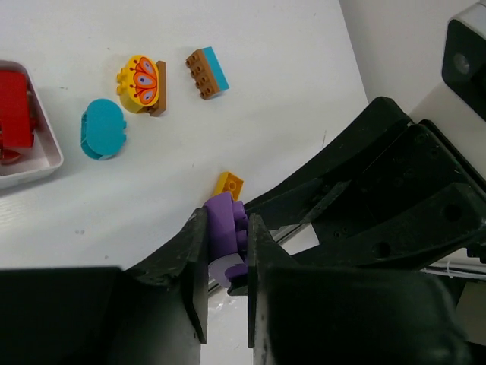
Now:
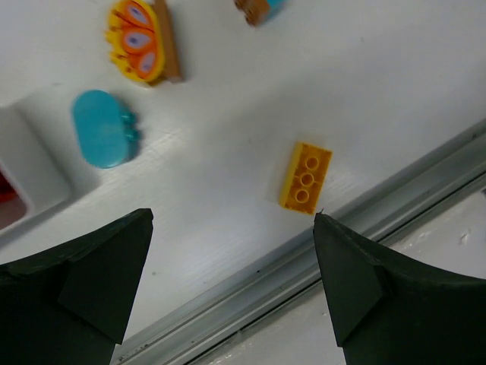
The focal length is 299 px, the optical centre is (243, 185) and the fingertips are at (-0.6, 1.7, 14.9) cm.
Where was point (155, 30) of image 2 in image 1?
[157, 79]
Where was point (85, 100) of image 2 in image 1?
[98, 103]
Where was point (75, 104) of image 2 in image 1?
[90, 104]
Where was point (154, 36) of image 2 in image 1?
[156, 82]
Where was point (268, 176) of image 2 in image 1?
[200, 193]
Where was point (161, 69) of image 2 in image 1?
[155, 102]
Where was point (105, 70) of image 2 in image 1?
[103, 92]
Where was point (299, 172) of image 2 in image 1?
[224, 190]
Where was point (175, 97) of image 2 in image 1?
[149, 125]
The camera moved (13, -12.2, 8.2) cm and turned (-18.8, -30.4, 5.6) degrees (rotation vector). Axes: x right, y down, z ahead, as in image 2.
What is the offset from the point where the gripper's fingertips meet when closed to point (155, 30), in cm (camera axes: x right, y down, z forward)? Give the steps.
Same point in image 1: (157, 79)
Lens distortion: small
Without the rotation = (157, 79) rotated by (18.8, 30.4, -5.6) degrees = (303, -46)
Disparity in x = 303 - 155 = 148 px
Pixels from centre = 303 - 243 = 60 px
Depth = (focal length * move right - pixels from centre * move ahead) / disparity = (299 * 13 - 60 * 8.2) / 148 = (3887 - 492) / 148 = 3395 / 148 = 22.9 cm
Right of the camera = (x - centre x) * depth / focal length = (155 - 243) * 22.9 / 299 = -6.7 cm
Down from the camera = (y - centre y) * depth / focal length = (30 - 185) * 22.9 / 299 = -11.9 cm
Offset = (right, down, depth) - fingertips = (-6.7, -11.9, 22.9) - (-0.6, 1.7, 14.9) = (-6.1, -13.6, 8.0) cm
Between the fingers? no
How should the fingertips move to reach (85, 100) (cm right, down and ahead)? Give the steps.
Same point in image 1: (98, 103)
Lens distortion: small
Without the rotation = (98, 103) rotated by (18.8, 30.4, -5.6) degrees = (248, 6)
Disparity in x = 248 - 85 = 163 px
Pixels from centre = 248 - 243 = 5 px
Depth = (focal length * move right - pixels from centre * move ahead) / disparity = (299 * 13 - 5 * 8.2) / 163 = (3887 - 41) / 163 = 3846 / 163 = 23.6 cm
Right of the camera = (x - centre x) * depth / focal length = (85 - 243) * 23.6 / 299 = -12.5 cm
Down from the camera = (y - centre y) * depth / focal length = (100 - 185) * 23.6 / 299 = -6.7 cm
Offset = (right, down, depth) - fingertips = (-12.5, -6.7, 23.6) - (-0.6, 1.7, 14.9) = (-11.9, -8.4, 8.7) cm
Between the fingers? no
